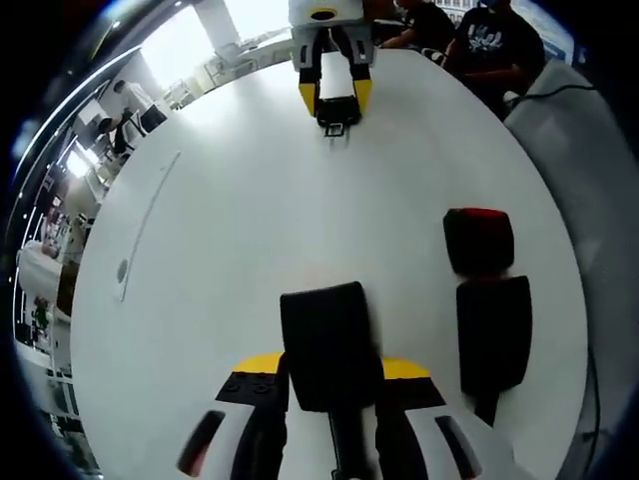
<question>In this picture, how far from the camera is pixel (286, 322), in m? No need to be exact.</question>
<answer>~0.11 meters</answer>
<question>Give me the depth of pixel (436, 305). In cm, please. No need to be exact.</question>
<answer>~13 centimeters</answer>
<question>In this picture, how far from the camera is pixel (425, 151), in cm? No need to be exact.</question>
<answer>~18 centimeters</answer>
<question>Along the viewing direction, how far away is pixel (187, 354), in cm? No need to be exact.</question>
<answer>~14 centimeters</answer>
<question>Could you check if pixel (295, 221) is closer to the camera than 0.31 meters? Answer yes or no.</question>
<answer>Yes</answer>
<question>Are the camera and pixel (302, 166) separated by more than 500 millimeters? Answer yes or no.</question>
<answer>No</answer>
